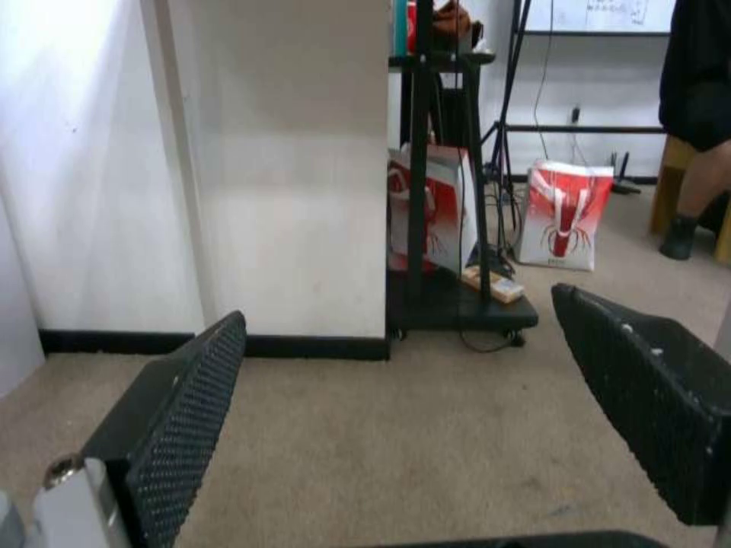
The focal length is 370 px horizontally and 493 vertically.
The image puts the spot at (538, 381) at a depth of 0.903 m.
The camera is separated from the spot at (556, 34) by 2.360 m.
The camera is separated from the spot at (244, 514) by 0.617 m.
